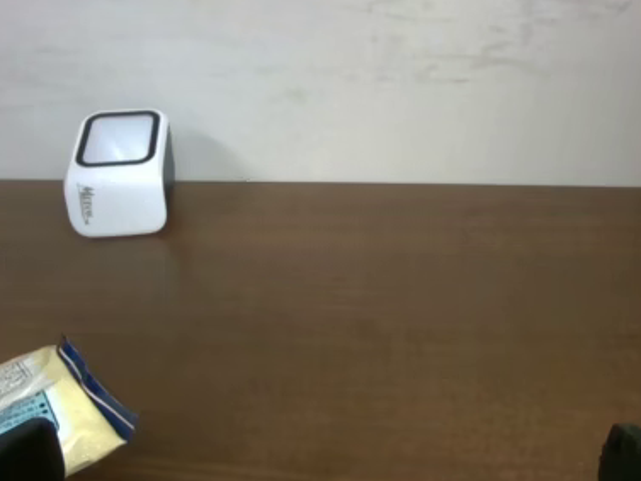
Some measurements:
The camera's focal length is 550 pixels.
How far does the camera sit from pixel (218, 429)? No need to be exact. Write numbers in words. three hundred eighteen millimetres
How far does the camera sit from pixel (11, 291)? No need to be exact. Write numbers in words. four hundred fifty-one millimetres
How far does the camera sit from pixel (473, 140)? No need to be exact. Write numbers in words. five hundred ninety-two millimetres
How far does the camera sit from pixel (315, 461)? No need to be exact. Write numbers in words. two hundred ninety-five millimetres
